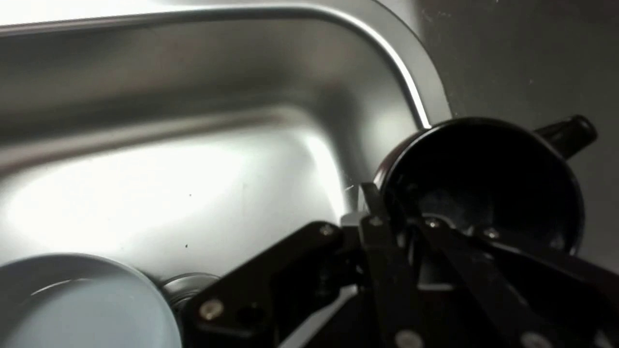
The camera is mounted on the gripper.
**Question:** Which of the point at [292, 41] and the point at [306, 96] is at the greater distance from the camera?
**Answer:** the point at [306, 96]

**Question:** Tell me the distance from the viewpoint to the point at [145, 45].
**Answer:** roughly 25.7 cm

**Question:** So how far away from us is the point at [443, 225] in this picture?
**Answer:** roughly 12.7 cm

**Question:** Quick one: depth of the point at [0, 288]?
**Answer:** roughly 27.7 cm

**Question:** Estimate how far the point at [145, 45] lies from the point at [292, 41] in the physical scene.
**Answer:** roughly 11.1 cm

